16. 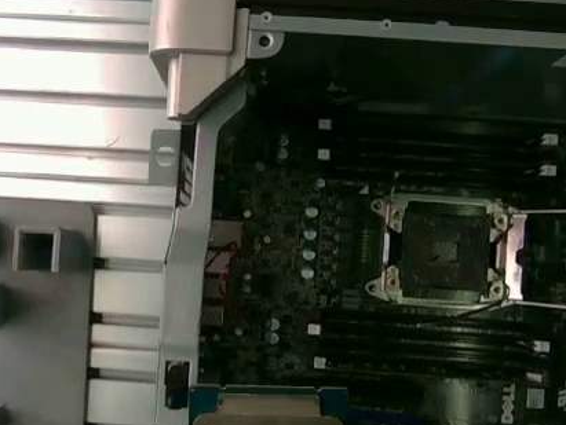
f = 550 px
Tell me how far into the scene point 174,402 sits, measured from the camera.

Roughly 215 mm.

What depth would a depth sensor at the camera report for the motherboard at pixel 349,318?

Roughly 370 mm.

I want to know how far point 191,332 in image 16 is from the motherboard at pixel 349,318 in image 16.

Roughly 174 mm.

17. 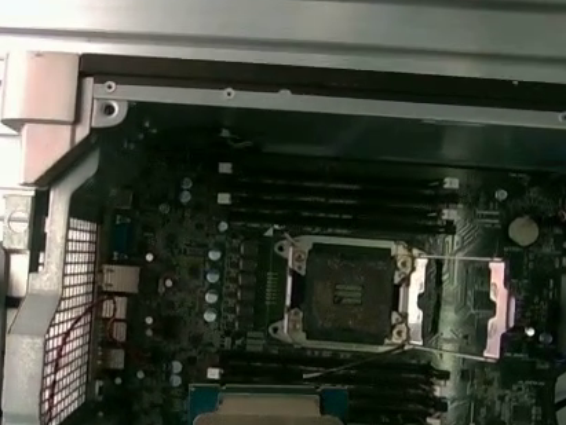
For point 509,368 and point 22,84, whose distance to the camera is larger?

Point 509,368.

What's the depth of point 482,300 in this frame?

Roughly 375 mm.

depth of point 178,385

Roughly 360 mm.

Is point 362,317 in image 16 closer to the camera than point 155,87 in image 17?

No.

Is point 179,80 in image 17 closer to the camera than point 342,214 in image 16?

Yes.

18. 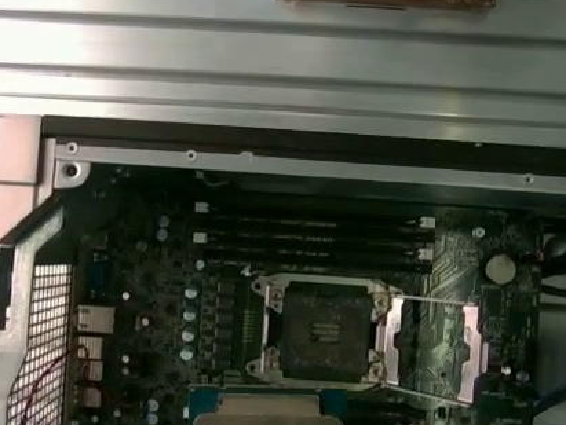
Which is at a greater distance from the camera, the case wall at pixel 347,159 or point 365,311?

Point 365,311.

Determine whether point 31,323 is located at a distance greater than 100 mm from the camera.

Yes.

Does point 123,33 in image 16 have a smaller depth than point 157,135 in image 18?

No.

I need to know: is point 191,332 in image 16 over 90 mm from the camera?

Yes.

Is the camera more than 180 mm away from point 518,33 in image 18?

Yes.

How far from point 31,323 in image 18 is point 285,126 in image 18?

Roughly 234 mm.

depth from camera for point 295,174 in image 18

Roughly 226 mm.

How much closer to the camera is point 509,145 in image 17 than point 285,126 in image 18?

117 mm.

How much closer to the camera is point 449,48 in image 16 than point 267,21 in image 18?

163 mm.

